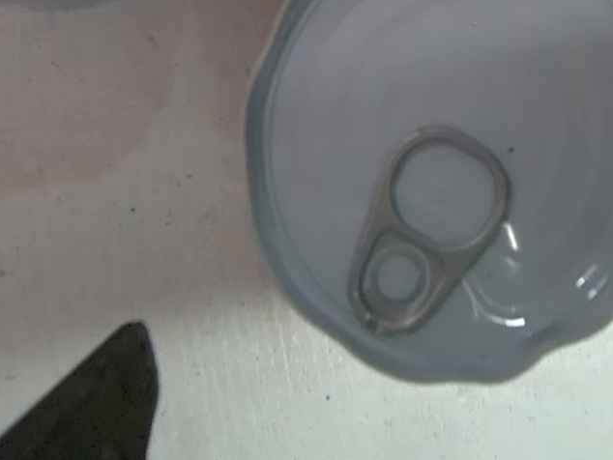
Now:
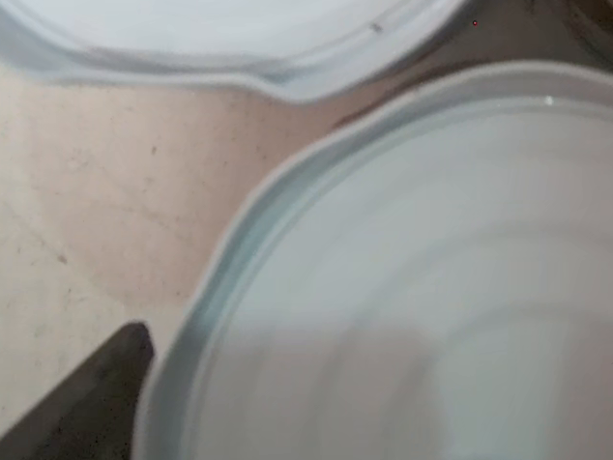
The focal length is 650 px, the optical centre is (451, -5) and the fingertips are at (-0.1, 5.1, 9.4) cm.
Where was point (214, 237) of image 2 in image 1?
[32, 136]
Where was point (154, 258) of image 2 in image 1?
out of view
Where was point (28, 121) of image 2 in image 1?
out of view
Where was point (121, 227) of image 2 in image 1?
out of view
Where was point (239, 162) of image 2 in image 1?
[40, 77]
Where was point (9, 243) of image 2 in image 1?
out of view
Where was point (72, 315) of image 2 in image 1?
out of view
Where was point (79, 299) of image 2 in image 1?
out of view
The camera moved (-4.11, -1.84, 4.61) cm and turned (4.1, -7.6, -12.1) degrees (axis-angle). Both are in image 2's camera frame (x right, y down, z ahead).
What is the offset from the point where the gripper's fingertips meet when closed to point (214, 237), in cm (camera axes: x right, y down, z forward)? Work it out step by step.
In image 1: (32, 136)
Lens distortion: small
Corrected for the turn = (32, 136) rotated by (-4.1, 7.6, 12.1) degrees = (117, 95)
Disparity in y = 95 - 237 = -142 px
Pixels from centre = 95 - (-5) = 100 px
Depth = (focal length * move down - pixels from centre * move ahead) / disparity = (650 * (-1.84) - 100 * 4.61) / (-142) = (-1196 - 461) / (-142) = -1657 / (-142) = 11.7 cm
Right of the camera: about -4.3 cm
Down from the camera: about 4.1 cm
Offset = (right, down, depth) - fingertips = (-4.3, 4.1, 11.7) - (-0.1, 5.1, 9.4) = (-4.2, -1.0, 2.3) cm
Would closing now pinch that exact spot? no
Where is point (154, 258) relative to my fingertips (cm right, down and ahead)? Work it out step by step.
In image 1: out of view, so can't triangulate
Depth: about 12.1 cm
Right of the camera: about -5.5 cm
Down from the camera: about 4.6 cm
Offset = (right, down, depth) - fingertips = (-5.5, 4.6, 12.1) - (-0.1, 5.1, 9.4) = (-5.4, -0.5, 2.7) cm
Would closing now pinch that exact spot? no
